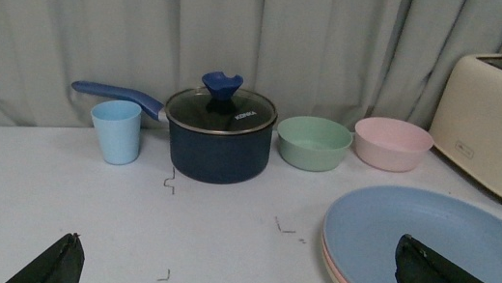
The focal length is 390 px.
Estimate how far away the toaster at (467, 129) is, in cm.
61.2
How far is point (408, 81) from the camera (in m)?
0.646
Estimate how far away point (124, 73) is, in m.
0.626
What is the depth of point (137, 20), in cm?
58.1
